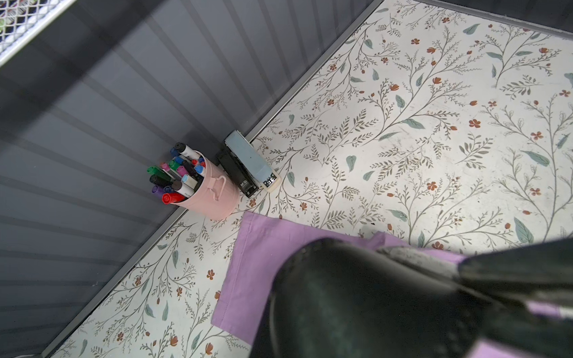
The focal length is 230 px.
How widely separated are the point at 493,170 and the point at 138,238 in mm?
685

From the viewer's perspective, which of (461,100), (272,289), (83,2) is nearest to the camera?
(272,289)

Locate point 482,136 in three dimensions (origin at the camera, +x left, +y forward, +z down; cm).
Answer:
(-32.1, 37.0, -6.6)

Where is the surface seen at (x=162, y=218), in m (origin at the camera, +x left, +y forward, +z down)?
(0.285, 0.528, 0.084)

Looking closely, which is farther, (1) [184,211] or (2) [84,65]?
(1) [184,211]

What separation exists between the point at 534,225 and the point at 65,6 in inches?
21.84

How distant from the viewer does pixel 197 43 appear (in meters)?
0.367

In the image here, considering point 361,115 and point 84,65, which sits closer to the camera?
point 84,65

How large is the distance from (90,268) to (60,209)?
167 millimetres

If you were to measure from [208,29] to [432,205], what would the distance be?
44.6 cm

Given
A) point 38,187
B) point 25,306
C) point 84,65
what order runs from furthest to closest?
point 25,306
point 38,187
point 84,65

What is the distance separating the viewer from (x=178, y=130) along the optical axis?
1.418 ft

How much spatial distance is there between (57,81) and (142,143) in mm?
133

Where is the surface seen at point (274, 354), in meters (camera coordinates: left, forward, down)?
(0.003, 0.061, 0.043)

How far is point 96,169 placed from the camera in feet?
1.229

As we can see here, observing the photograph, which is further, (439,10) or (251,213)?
(439,10)

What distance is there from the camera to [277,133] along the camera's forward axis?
501 mm

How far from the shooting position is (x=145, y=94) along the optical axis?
0.360 metres

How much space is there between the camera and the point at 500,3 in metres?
0.467

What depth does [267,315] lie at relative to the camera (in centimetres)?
7.7

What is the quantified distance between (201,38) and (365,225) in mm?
395

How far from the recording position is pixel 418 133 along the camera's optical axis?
15.90 inches

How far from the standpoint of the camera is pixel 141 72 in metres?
0.340
